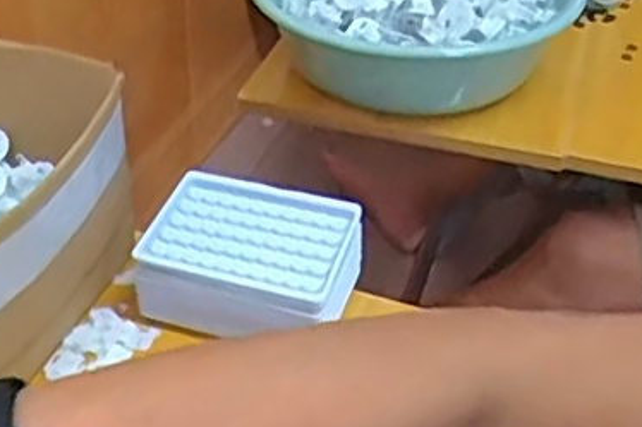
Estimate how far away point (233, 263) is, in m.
0.627
